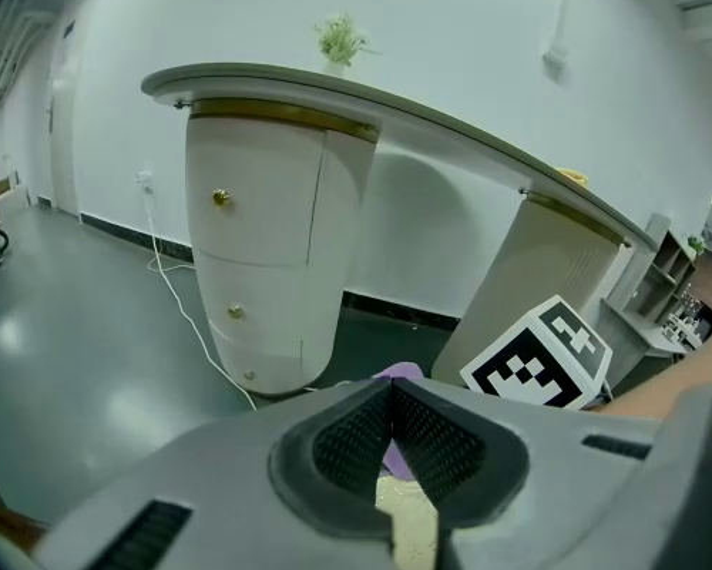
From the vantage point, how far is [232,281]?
38.2cm

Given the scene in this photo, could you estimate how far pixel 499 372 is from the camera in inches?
4.48

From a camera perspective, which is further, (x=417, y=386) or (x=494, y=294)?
(x=494, y=294)

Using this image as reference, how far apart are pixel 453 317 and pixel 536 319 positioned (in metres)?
0.98

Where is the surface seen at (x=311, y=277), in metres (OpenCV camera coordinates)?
(-0.090, -0.015, 0.430)

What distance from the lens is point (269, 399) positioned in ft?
2.01

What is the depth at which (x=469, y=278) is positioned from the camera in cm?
88.5

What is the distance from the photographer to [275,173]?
0.28 metres

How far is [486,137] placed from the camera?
0.20 m

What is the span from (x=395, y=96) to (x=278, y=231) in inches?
10.12

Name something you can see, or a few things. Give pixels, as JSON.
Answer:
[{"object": "white cable", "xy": [178, 298]}, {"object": "cloth", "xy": [400, 375]}, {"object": "cushion", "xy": [415, 535]}]

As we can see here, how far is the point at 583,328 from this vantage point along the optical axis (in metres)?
0.10

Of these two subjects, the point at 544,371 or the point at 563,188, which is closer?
the point at 544,371

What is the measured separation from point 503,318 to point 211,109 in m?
0.73

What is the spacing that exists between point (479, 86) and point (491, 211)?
48.0 centimetres

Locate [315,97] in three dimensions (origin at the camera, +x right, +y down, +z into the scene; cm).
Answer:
(-5.1, -20.4, 19.0)

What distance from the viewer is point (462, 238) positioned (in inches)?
31.53

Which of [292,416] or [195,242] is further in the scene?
[195,242]
